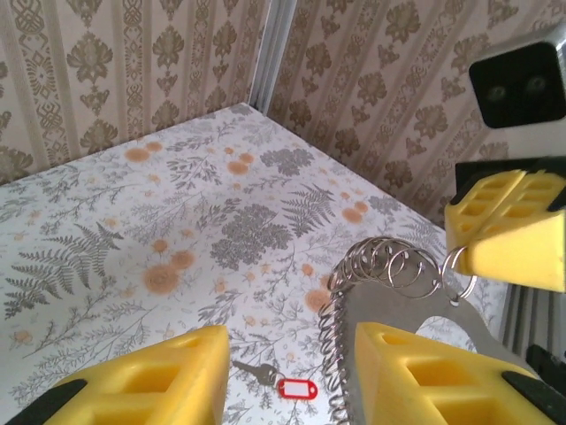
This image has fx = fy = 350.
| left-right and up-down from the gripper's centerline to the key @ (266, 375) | left 2.5 cm, down 27.7 cm |
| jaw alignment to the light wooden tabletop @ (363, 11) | not in the image |
